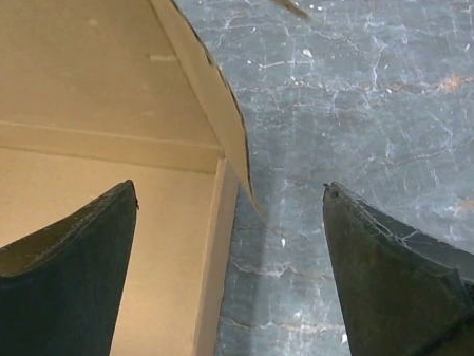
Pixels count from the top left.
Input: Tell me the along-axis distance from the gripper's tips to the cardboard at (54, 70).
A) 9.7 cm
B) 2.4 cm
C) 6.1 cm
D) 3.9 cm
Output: C)
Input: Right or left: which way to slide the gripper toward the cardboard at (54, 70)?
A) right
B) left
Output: B)
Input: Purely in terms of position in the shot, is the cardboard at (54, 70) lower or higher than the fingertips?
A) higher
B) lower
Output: A)
